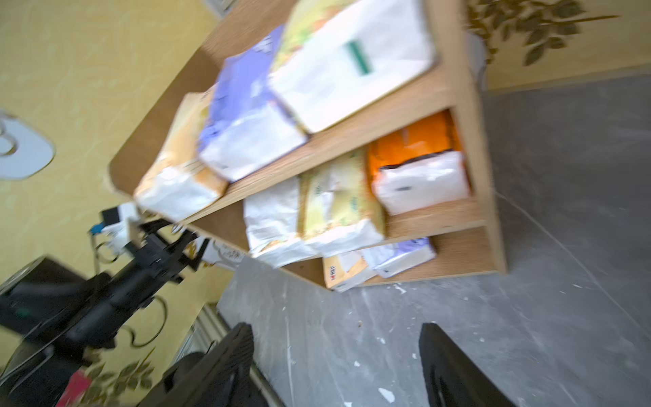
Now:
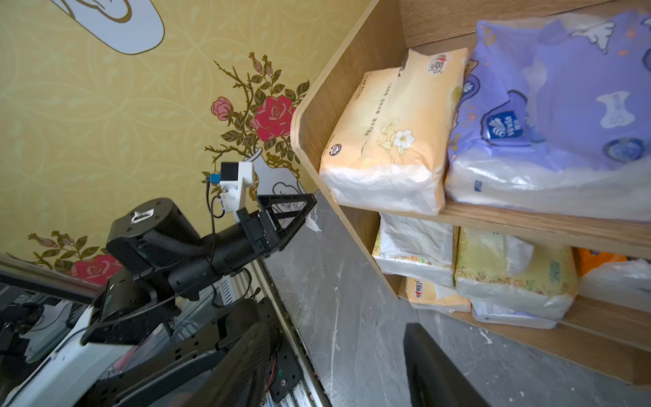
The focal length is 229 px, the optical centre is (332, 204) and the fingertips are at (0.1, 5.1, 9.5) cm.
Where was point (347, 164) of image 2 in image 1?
[145, 187]
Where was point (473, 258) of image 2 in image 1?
[310, 222]
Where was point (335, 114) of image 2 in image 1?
[153, 156]
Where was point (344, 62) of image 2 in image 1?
[151, 118]
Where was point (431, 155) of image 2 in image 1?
[176, 158]
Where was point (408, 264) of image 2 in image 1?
[277, 249]
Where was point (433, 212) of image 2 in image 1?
[215, 195]
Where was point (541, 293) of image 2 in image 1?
[351, 224]
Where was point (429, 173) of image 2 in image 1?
[175, 169]
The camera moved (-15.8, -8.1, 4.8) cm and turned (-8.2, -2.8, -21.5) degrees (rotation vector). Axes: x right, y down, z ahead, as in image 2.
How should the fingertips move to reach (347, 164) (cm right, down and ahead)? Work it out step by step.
Same point in image 1: (145, 187)
Lens distortion: small
Corrected for the turn = (145, 187) rotated by (8.2, 2.8, 21.5) degrees = (181, 89)
Shift in x = 181 − 347 = -166 px
Pixels from centre = 181 − 332 = -151 px
Depth = (focal length × move right − pixels from centre × move ahead) / shift = (229 × (-15.8) − (-151) × 4.8) / (-166) = (-3618.2 − (-724.8)) / (-166) = -2893.4 / (-166) = 17.4 cm
Right of the camera ≈ 1.2 cm
Down from the camera ≈ -2.9 cm
Offset = (right, down, depth) − fingertips = (1.2, -2.9, 17.4) − (0.1, 5.1, 9.5) = (1.1, -8.0, 7.9) cm
If I closed now, would that point be between the fingertips? no
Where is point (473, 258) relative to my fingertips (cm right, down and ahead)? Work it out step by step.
Same point in image 1: (310, 222)
Lens distortion: small
Corrected for the turn = (310, 222) rotated by (8.2, 2.8, 21.5) degrees = (322, 183)
Shift in x = 322 − 473 = -151 px
Pixels from centre = 322 − 332 = -10 px
Depth = (focal length × move right − pixels from centre × move ahead) / shift = (229 × (-15.8) − (-10) × 4.8) / (-151) = (-3618.2 − (-48)) / (-151) = -3570.2 / (-151) = 23.6 cm
Right of the camera ≈ 14.6 cm
Down from the camera ≈ 5.2 cm
Offset = (right, down, depth) − fingertips = (14.6, 5.2, 23.6) − (0.1, 5.1, 9.5) = (14.5, 0.1, 14.1) cm
If I closed now, would that point be between the fingertips? no
